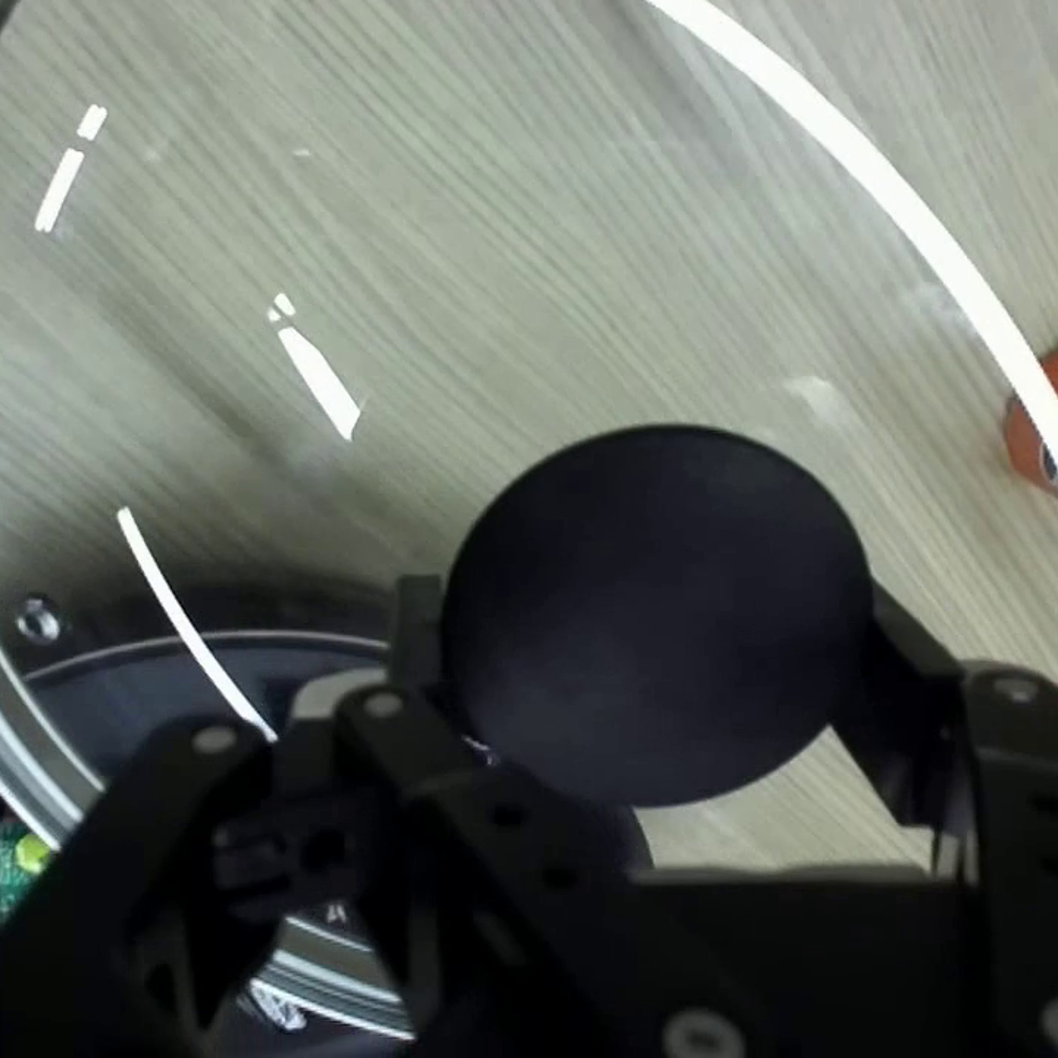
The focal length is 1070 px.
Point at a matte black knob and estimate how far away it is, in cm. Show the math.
Location: (659, 579)
Edge pixels: (452, 569), (860, 661)
Apparent size = √((860 − 452)² + (661 − 569)²) = 418 px
Physical size ≈ 5.7 cm
Depth = focal length × physical size / apparent size = 1070 × 5.7 / 418 = 14.6 cm
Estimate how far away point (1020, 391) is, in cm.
36.7
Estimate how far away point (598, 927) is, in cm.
7.8
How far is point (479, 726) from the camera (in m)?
0.15
